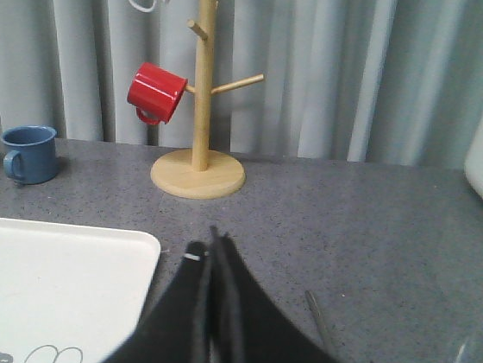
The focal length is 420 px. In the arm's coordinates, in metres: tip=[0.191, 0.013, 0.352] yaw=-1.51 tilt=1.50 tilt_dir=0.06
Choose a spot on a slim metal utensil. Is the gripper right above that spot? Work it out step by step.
Slim metal utensil: at (318, 315)
Where the gripper would land: below the image
Gap right in the image ≈ 0.104 m
Gap up in the image ≈ 0.229 m
Image right, in the arm's axes = (cos(yaw), sin(yaw)) = (cos(-1.51), sin(-1.51)) = (0.061, -0.998)
Image up, in the arm's axes = (-sin(yaw), cos(yaw)) = (0.998, 0.061)
Move = gap right * image right + gap up * image up = 0.104 * (0.061, -0.998) + 0.229 * (0.998, 0.061) = (0.235, -0.090) m
Target = tip + move = (0.191, 0.013) + (0.235, -0.090) = (0.426, -0.077) m
Length of the move = sqrt(0.235^2 + (-0.090)^2) = 0.252 m
Lined up (within 0.02 m)? 0.252 >= 0.02, so no
